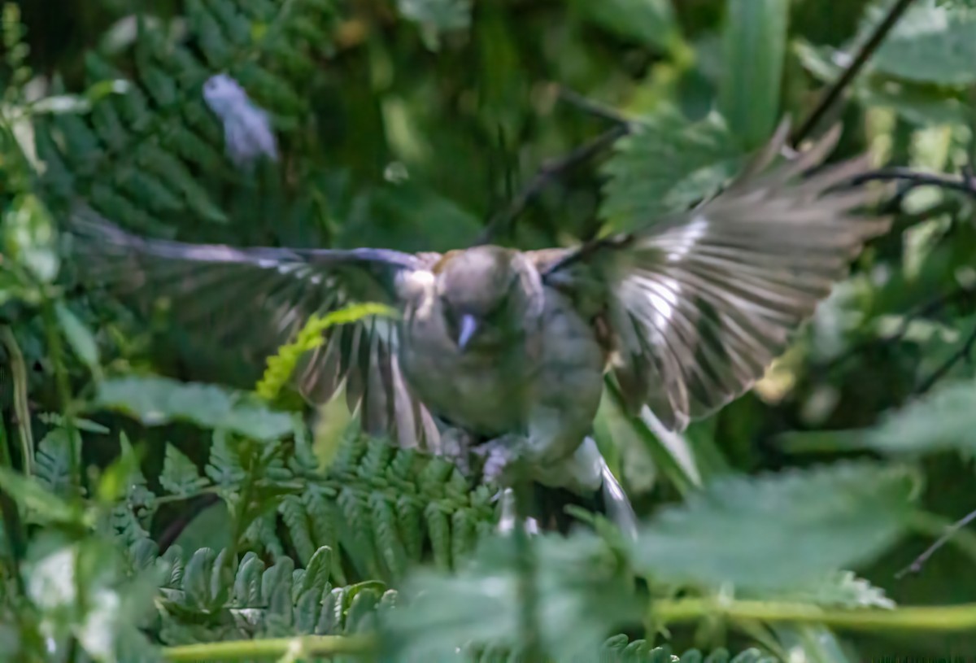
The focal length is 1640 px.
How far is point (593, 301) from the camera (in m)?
0.481
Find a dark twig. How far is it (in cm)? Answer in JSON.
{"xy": [547, 179], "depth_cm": 58.2}
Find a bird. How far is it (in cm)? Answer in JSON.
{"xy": [535, 315], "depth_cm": 46.1}
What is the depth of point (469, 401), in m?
0.462
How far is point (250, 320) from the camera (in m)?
0.480
